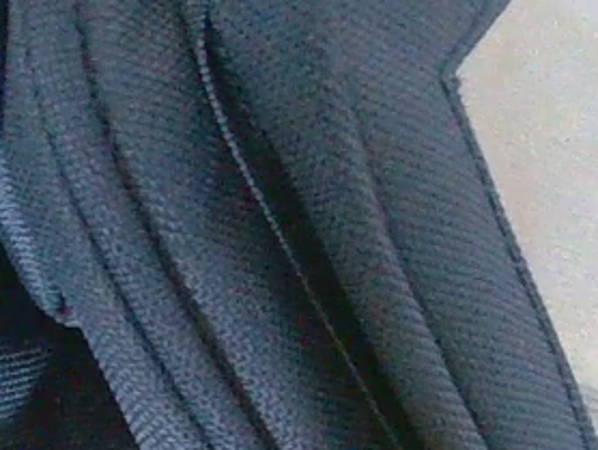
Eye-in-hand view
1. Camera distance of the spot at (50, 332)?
From the lens, the spot at (50, 332) is about 98 millimeters away.
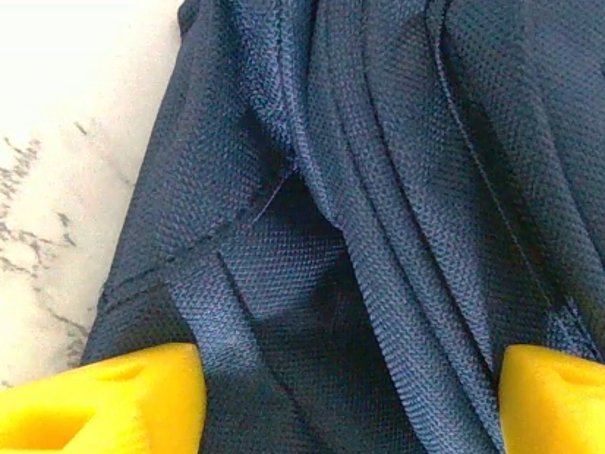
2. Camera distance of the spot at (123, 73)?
From the lens, the spot at (123, 73) is about 100 millimeters away.
